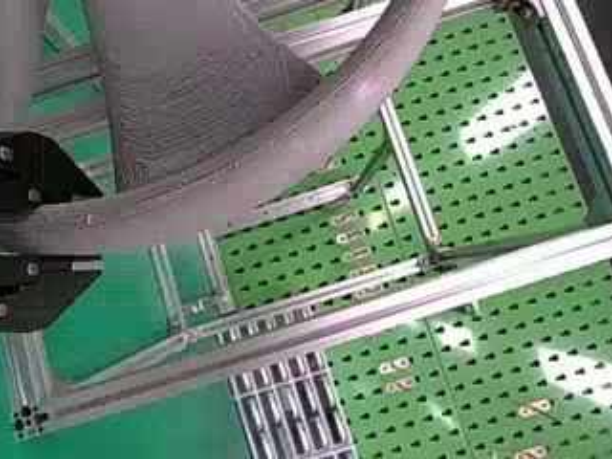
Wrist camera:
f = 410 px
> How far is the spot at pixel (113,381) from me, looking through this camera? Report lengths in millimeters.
254 mm
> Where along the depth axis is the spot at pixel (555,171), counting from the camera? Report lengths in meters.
1.157 m
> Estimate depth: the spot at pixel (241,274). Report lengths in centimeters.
109.1 cm
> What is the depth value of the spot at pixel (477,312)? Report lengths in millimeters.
1061 mm
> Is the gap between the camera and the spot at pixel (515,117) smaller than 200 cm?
Yes
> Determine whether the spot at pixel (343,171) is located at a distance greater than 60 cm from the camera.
Yes
